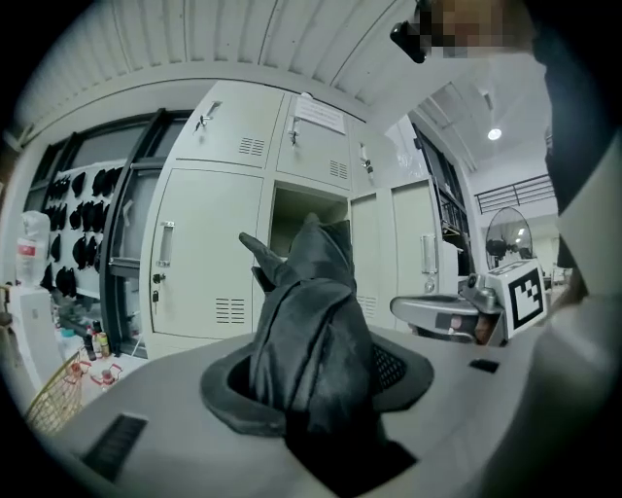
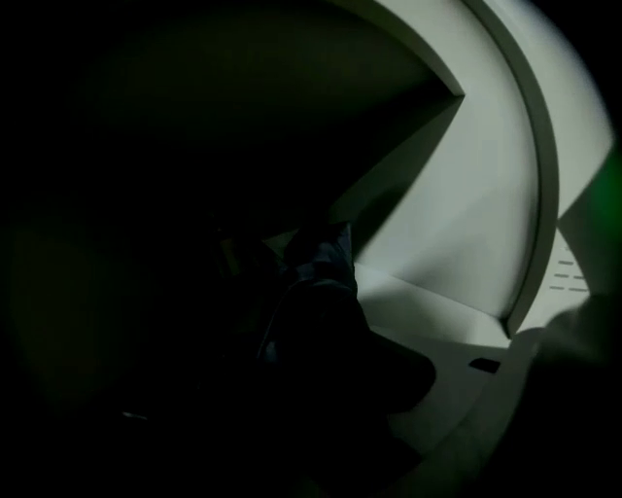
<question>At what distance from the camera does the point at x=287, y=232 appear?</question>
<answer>37.1 cm</answer>
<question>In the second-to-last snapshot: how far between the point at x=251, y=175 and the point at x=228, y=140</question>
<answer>14.3 cm</answer>
